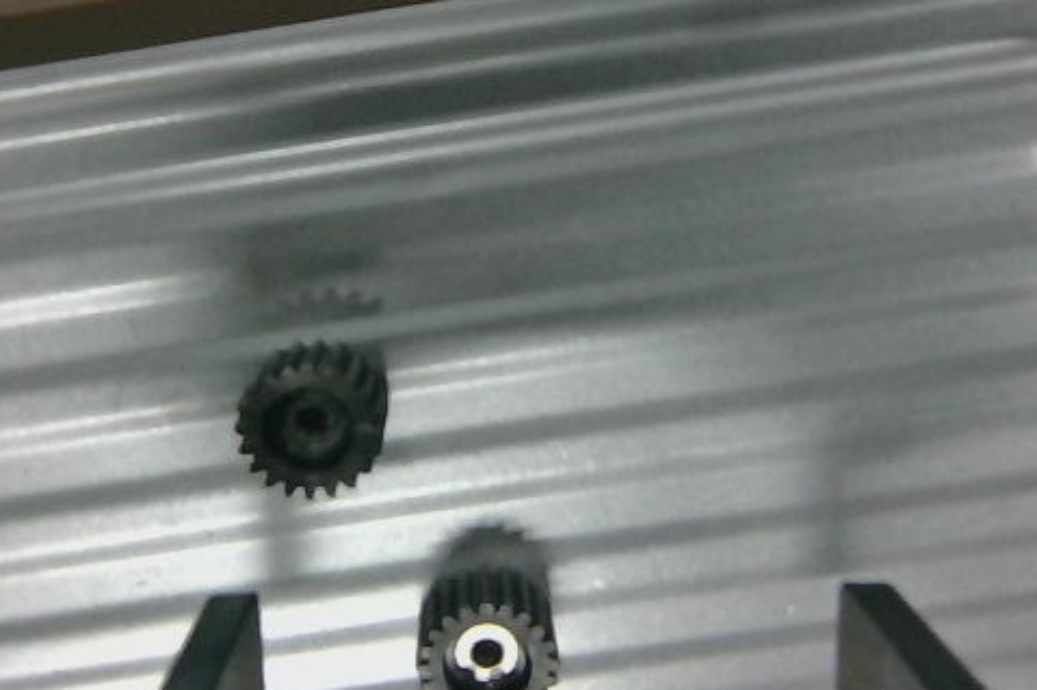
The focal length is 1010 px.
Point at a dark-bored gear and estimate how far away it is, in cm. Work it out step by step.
Position in the image: (310, 418)
Opposite edges: (236, 411), (387, 428)
Span in the image = √((387 - 236)² + (428 - 411)²) = 152 px
Real span ≈ 2.1 cm
Depth = focal length · real span / span in the image = 1010 · 2.1 / 152 = 14.0 cm
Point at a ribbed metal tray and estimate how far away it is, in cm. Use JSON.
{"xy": [747, 169], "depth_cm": 14.9}
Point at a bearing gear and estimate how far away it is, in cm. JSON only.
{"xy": [488, 656], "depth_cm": 15.1}
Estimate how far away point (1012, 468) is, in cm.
15.6
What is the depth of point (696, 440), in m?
0.155
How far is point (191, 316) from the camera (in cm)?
15.1
